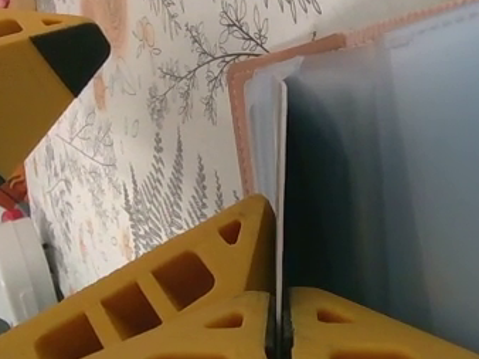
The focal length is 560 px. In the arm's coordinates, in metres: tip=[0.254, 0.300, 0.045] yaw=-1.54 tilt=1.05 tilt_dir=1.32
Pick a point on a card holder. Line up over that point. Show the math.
Card holder: at (243, 94)
Going straight down, the gripper lands at: (372, 285)
Error right in the image ≈ -0.066 m
Error up in the image ≈ 0.025 m
Image right, in the arm's axes = (cos(yaw), sin(yaw)) = (cos(-1.54), sin(-1.54)) = (0.031, -1.000)
Image up, in the arm's axes = (-sin(yaw), cos(yaw)) = (1.000, 0.031)
Move = error right × image right + error up × image up = -0.066 × (0.031, -1.000) + 0.025 × (1.000, 0.031) = (0.023, 0.067) m
Target = tip + move = (0.254, 0.300) + (0.023, 0.067) = (0.277, 0.367) m
Length of the move = √(0.023² + 0.067²) = 0.071 m
Lined up already (within 0.02 m)? 0.071 ≥ 0.02, so no
